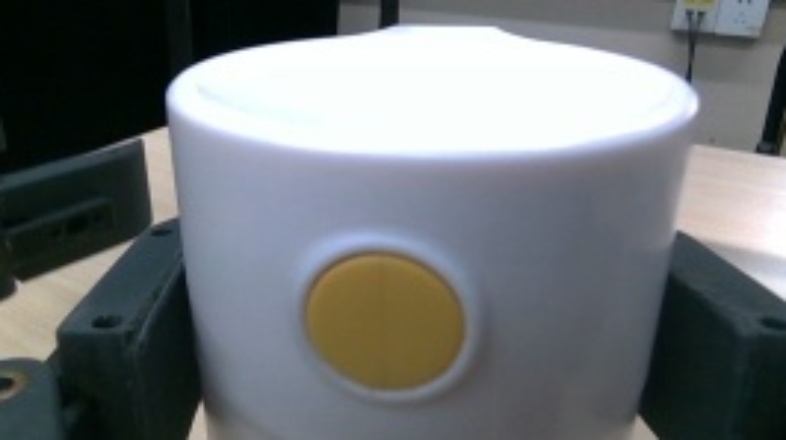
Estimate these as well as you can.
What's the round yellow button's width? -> 1.5cm
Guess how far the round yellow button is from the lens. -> 6.0cm
